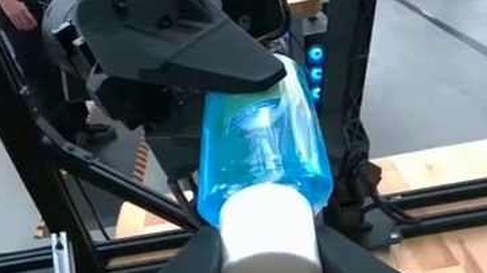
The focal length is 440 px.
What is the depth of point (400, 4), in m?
4.067
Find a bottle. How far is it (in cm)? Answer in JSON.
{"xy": [265, 178], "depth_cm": 11.2}
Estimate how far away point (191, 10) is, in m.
0.155
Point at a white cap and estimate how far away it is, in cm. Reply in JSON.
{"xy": [272, 264], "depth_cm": 9.1}
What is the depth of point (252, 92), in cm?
13.6
